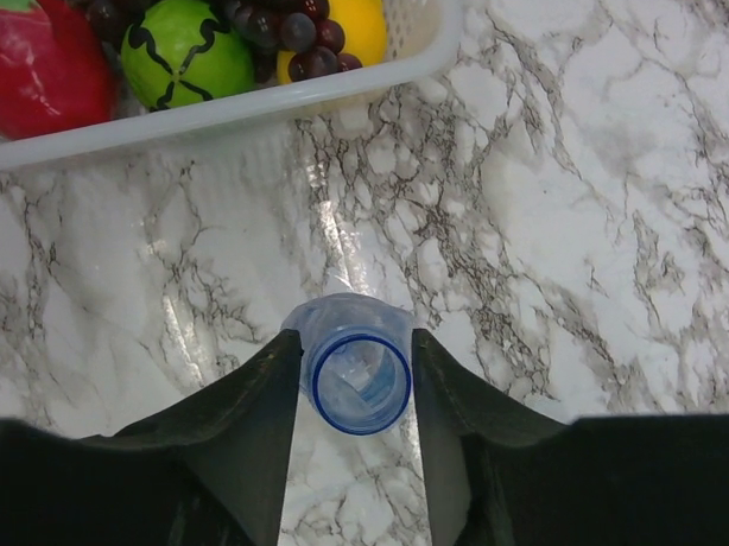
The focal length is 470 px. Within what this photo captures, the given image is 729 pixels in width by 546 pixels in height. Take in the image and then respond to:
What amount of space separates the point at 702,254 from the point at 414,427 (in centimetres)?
27.0

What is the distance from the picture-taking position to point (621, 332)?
358 millimetres

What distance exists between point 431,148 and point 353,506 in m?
0.277

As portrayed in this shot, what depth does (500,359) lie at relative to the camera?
1.154ft

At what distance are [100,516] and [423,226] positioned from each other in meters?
0.329

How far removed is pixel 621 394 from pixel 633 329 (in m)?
0.052

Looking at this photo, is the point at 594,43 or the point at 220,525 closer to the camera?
the point at 220,525

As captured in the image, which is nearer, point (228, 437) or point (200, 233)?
point (228, 437)

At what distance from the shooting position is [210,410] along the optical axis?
84 millimetres

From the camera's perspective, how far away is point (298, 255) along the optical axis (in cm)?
35.5

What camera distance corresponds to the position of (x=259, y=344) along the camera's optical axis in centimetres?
34.6

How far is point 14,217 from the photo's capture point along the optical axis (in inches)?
13.83

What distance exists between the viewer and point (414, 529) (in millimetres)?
335

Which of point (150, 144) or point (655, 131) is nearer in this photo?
point (150, 144)

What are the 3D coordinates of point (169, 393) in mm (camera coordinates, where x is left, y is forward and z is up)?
(143, 340, -88)

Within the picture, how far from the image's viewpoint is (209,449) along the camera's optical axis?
6.5cm

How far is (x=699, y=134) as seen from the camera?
0.379 metres

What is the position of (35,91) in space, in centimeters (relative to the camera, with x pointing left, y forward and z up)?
(19.3, 27.4, 10.6)

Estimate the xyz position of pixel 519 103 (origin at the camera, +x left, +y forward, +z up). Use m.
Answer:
(-0.126, 0.376, 0.137)

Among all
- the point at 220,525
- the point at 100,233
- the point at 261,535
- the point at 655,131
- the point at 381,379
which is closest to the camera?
the point at 220,525

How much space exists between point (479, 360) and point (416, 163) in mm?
160

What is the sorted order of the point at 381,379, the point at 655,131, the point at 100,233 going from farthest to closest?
the point at 655,131 → the point at 100,233 → the point at 381,379

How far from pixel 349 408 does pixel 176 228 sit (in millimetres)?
271
